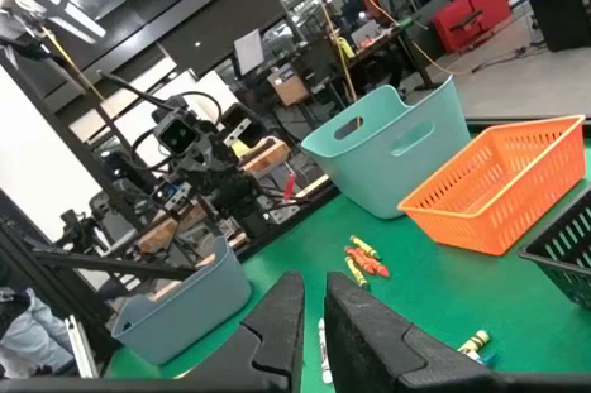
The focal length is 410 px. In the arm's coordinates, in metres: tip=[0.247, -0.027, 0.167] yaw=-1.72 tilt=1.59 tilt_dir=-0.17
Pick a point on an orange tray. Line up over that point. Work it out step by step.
Orange tray: at (506, 197)
Where the gripper would land: below the image
Offset right in the image ≈ 0.131 m
Offset up in the image ≈ 0.239 m
Image right, in the arm's axes = (cos(yaw), sin(yaw)) = (cos(-1.72), sin(-1.72)) = (-0.149, -0.989)
Image up, in the arm's axes = (-sin(yaw), cos(yaw)) = (0.989, -0.149)
Move = offset right × image right + offset up × image up = 0.131 × (-0.149, -0.989) + 0.239 × (0.989, -0.149) = (0.217, -0.165) m
Target = tip + move = (0.247, -0.027) + (0.217, -0.165) = (0.464, -0.192) m
Length of the move = √(0.217² + (-0.165)²) = 0.273 m
Lined up already (within 0.02 m)? 0.273 ≥ 0.02, so no
